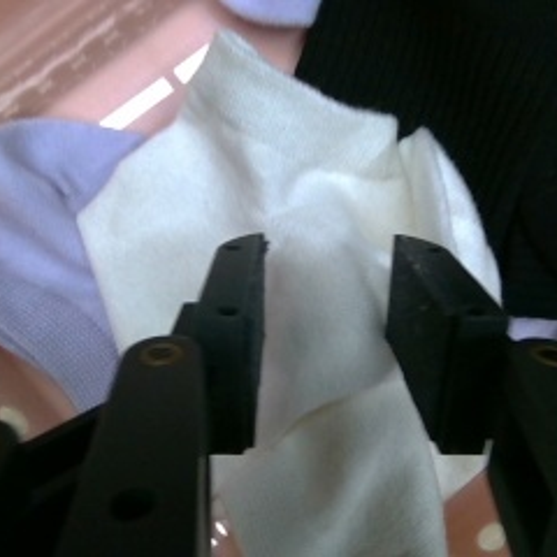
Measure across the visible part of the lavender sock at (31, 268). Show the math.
Actual size ~ 6.3 cm
Edge pixels: (20, 355), (52, 122)
Size in the image = sqrt((52 - 20)**2 + (355 - 122)**2) = 235 px
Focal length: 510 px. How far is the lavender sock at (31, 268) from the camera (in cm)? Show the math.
Distance from the camera = focal length * actual size / size in the image = 510 * 6.3 / 235 = 13.7 cm
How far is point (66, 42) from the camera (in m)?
0.140
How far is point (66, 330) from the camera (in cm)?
13.6
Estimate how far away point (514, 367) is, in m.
0.072
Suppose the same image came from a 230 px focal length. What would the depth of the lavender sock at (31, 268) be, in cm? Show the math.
Distance from the camera = focal length * actual size / size in the image = 230 * 6.3 / 235 = 6.2 cm
